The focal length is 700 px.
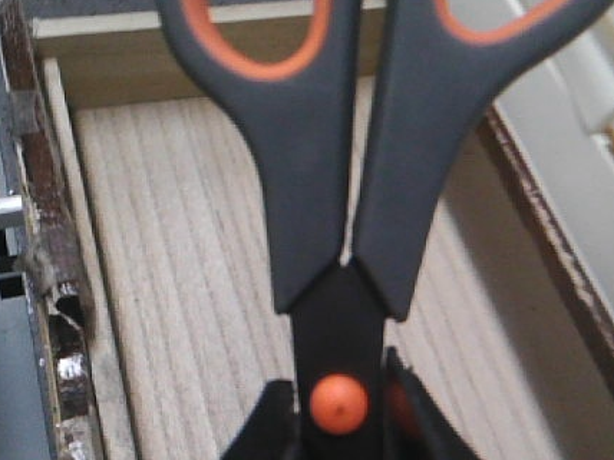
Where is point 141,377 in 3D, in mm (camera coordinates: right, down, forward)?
(-65, 58, 282)

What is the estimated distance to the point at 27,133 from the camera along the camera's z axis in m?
0.25

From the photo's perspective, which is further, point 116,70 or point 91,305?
point 116,70

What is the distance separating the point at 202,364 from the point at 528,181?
0.486ft

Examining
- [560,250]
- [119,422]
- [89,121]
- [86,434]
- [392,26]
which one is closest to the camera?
[392,26]

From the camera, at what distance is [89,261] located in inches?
10.10

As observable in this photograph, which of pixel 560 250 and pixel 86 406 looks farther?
pixel 560 250

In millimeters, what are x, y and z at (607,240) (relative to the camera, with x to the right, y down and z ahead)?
(102, 3, 237)

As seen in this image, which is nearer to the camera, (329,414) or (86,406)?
(329,414)

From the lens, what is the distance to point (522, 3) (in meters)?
0.27

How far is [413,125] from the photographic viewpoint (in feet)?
0.33

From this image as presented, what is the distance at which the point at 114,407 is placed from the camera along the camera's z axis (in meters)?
0.23

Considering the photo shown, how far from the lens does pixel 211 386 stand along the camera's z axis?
11.25 inches

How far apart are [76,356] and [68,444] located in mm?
32

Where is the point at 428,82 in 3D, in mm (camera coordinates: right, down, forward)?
(17, -21, 98)

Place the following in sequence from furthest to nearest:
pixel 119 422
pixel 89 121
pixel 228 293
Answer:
pixel 89 121
pixel 228 293
pixel 119 422

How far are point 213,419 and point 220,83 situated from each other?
20.2cm

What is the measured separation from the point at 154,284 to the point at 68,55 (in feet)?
0.34

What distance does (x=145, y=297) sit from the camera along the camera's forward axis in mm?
300

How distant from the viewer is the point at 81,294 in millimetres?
233

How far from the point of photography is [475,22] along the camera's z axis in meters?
0.29

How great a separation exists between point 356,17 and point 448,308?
243mm
